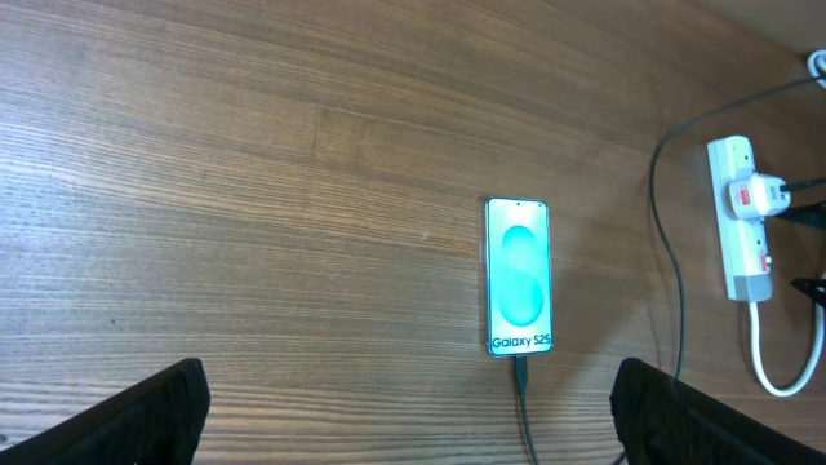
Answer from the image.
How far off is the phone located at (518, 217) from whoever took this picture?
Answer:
0.398 metres.
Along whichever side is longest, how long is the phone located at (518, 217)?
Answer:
0.144 metres.
